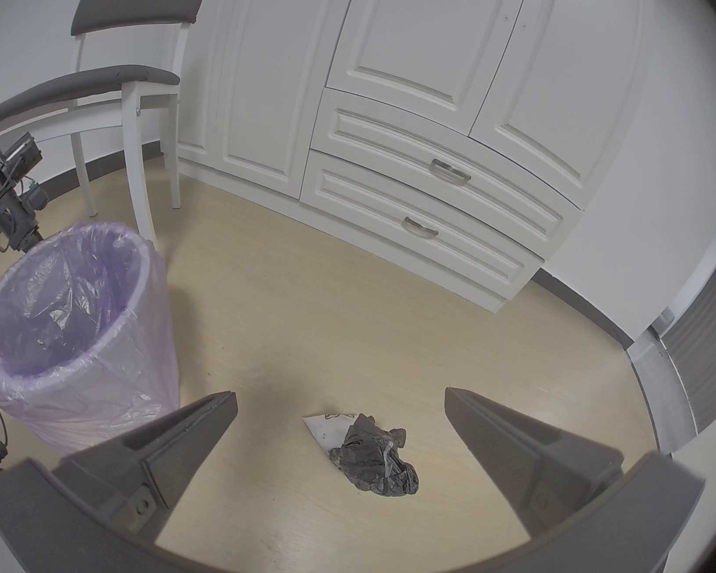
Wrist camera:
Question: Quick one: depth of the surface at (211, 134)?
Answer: The camera is 63.8 cm from the surface at (211, 134).

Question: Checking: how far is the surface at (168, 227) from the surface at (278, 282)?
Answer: approx 42.0 cm

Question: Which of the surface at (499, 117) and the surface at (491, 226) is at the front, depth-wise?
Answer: The surface at (499, 117), it seems.

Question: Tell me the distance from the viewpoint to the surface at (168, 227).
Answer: About 54.5 cm from the camera.

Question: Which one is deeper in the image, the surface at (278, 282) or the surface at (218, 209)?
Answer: It would be the surface at (218, 209).

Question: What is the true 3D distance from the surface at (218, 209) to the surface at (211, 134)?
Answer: My estimate is 30.4 cm.

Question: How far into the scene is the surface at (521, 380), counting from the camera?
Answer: 57.1 cm from the camera.

